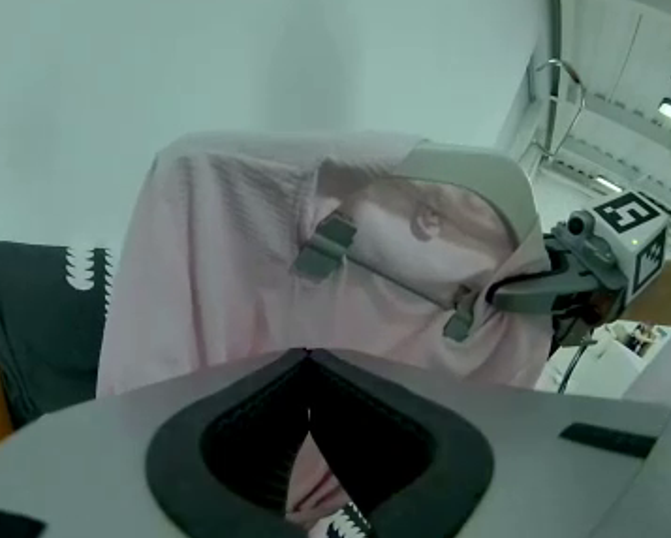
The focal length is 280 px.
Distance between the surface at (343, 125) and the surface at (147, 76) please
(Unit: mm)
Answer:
approx. 471 mm
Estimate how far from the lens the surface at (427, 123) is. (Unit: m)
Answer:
approx. 0.929 m
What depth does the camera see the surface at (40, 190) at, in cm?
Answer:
approx. 27.6 cm
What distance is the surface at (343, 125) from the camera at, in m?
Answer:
approx. 0.651 m
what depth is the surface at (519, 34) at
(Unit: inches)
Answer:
approx. 43.3 in
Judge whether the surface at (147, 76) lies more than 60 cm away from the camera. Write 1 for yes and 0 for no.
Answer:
0
